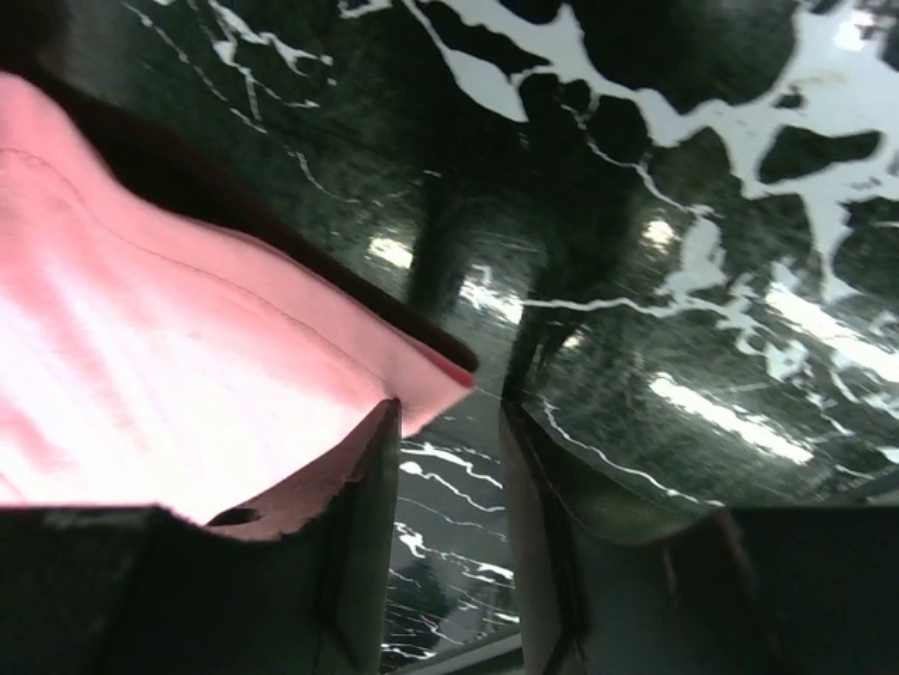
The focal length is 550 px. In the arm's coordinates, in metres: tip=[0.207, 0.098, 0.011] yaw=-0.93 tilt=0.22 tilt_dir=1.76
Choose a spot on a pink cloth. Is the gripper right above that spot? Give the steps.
Pink cloth: at (183, 366)
Going straight down, the gripper lands at: (450, 407)
Error right in the picture ≈ -0.075 m
Error up in the picture ≈ 0.008 m
Picture right, in the arm's axes = (cos(yaw), sin(yaw)) = (cos(-0.93), sin(-0.93)) = (0.598, -0.802)
Picture up, in the arm's axes = (-sin(yaw), cos(yaw)) = (0.802, 0.598)
Move = error right × picture right + error up × picture up = -0.075 × (0.598, -0.802) + 0.008 × (0.802, 0.598) = (-0.038, 0.065) m
Target = tip + move = (0.207, 0.098) + (-0.038, 0.065) = (0.169, 0.163) m
Length of the move = √((-0.038)² + 0.065²) = 0.075 m
Lined up (within 0.02 m)? 0.075 ≥ 0.02, so no
